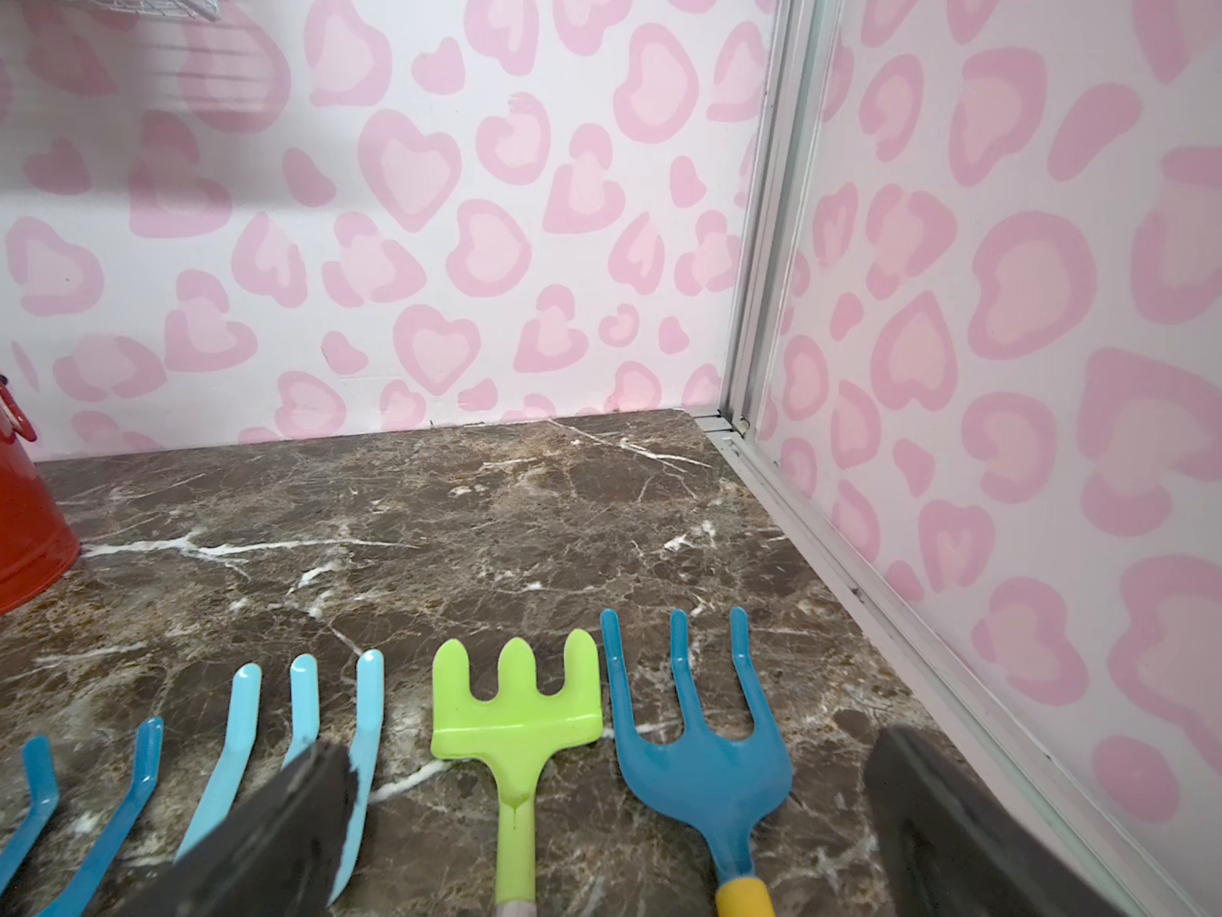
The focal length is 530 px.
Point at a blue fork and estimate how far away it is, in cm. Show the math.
Pixel: (715, 781)
Endpoints: (626, 782), (790, 763)
Size in pixels = √((790 − 626)² + (782 − 763)²) = 165 px
Actual size ≈ 6.7 cm
Distance = focal length × actual size / size in pixels = 530 × 6.7 / 165 = 21.5 cm
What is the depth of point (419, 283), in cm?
44.3
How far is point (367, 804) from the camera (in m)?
0.206
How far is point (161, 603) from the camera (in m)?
0.288
